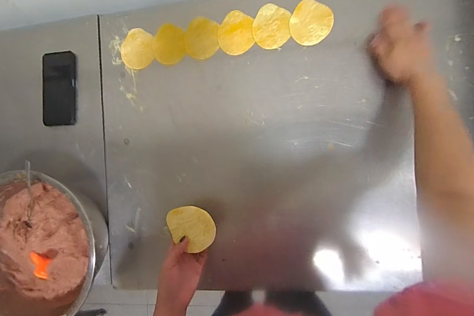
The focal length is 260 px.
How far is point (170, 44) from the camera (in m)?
0.556
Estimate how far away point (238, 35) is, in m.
0.531
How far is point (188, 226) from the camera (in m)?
0.433
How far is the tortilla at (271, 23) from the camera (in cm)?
52.3
